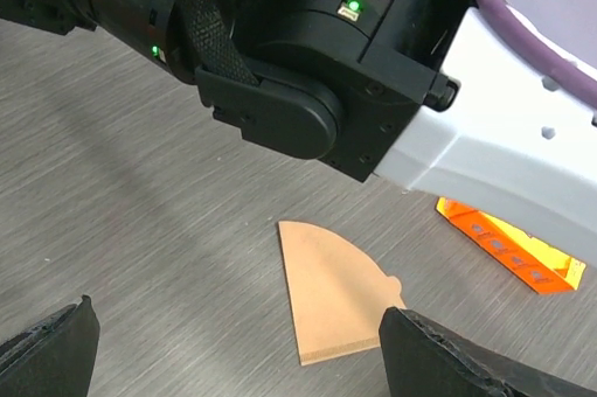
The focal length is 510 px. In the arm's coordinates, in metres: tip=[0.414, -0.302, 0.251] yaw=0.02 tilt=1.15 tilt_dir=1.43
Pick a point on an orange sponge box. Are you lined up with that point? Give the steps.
Orange sponge box: at (546, 269)
Spot straight below the gripper: (132, 356)
Offset right in the picture ≈ 0.374 m
Offset up in the picture ≈ 0.086 m
Picture right, in the arm's axes = (cos(yaw), sin(yaw)) = (cos(0.02), sin(0.02)) = (1.000, 0.020)
Picture up, in the arm's axes = (-sin(yaw), cos(yaw)) = (-0.020, 1.000)
Move = offset right * picture right + offset up * picture up = 0.374 * (1.000, 0.020) + 0.086 * (-0.020, 1.000) = (0.372, 0.093) m
Target = tip + move = (0.414, -0.302) + (0.372, 0.093) = (0.786, -0.209) m
Distance to move = sqrt(0.372^2 + 0.093^2) = 0.383 m
Lined up (within 0.02 m)? 0.383 >= 0.02, so no
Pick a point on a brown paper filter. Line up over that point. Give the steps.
Brown paper filter: at (344, 292)
Spot straight below the gripper: (132, 356)
Offset right in the picture ≈ 0.174 m
Offset up in the picture ≈ 0.058 m
Picture right, in the arm's axes = (cos(yaw), sin(yaw)) = (cos(0.02), sin(0.02)) = (1.000, 0.020)
Picture up, in the arm's axes = (-sin(yaw), cos(yaw)) = (-0.020, 1.000)
Move = offset right * picture right + offset up * picture up = 0.174 * (1.000, 0.020) + 0.058 * (-0.020, 1.000) = (0.173, 0.061) m
Target = tip + move = (0.414, -0.302) + (0.173, 0.061) = (0.587, -0.241) m
Distance to move = sqrt(0.173^2 + 0.061^2) = 0.183 m
Lined up before moving (within 0.02 m)? 0.183 >= 0.02, so no
